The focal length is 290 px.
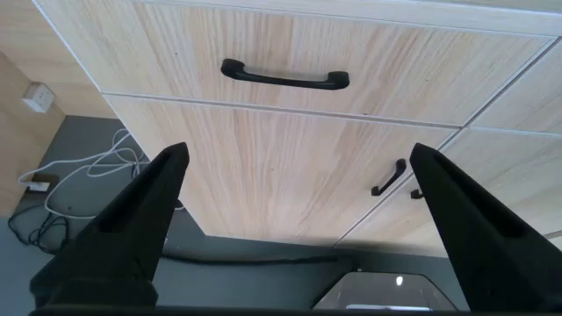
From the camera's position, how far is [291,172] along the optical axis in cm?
48.6

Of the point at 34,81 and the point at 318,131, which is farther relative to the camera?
the point at 34,81

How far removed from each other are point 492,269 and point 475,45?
22.6 centimetres

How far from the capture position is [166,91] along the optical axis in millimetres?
329

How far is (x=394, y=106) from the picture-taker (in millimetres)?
318

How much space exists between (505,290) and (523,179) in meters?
0.480

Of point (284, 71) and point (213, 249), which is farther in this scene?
point (213, 249)

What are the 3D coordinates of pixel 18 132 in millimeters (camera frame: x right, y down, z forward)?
(-873, -100, 974)

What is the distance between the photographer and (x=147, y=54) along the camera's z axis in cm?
27.9

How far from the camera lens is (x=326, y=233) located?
81.2cm

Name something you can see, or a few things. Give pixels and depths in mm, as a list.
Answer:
- drawer handle (284, 77): 295 mm

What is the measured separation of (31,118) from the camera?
39.82 inches

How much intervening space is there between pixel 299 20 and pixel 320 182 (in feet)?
1.053

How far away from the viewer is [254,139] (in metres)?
0.403

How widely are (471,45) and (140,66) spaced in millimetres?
302

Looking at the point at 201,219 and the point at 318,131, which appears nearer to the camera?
the point at 318,131

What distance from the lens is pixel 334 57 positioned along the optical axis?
0.871ft

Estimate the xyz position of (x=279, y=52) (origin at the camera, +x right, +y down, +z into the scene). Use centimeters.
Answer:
(-0.2, -9.9, 26.6)
